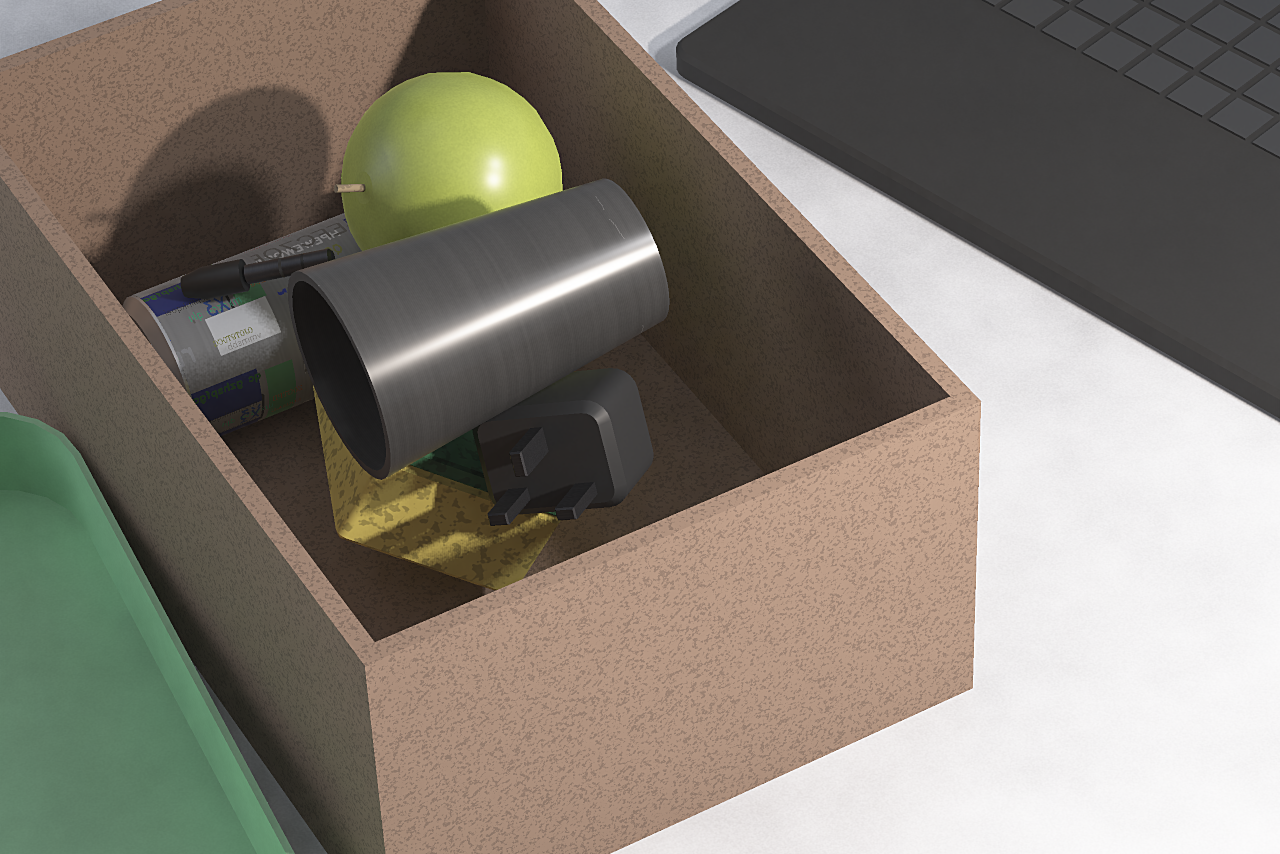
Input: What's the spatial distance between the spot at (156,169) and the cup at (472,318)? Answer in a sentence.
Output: In the real scene, the spot at (156,169) and the cup at (472,318) are separated by 0.22 meters, point to point.
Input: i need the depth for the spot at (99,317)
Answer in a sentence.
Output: The picture puts the spot at (99,317) at a depth of 1.28 meters.
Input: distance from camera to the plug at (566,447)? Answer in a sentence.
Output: The estimated depth of the plug at (566,447) from the camera is 1.28 meters.
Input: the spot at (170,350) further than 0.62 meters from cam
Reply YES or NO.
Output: YES
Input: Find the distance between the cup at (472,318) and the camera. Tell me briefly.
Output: The depth of the cup at (472,318) is 1.24 meters.
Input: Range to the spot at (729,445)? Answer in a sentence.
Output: Seen from the camera, the spot at (729,445) lies at a depth of 1.40 meters.
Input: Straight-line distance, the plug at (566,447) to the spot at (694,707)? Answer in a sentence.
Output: The straight-line distance between the plug at (566,447) and the spot at (694,707) is 0.09 meters.
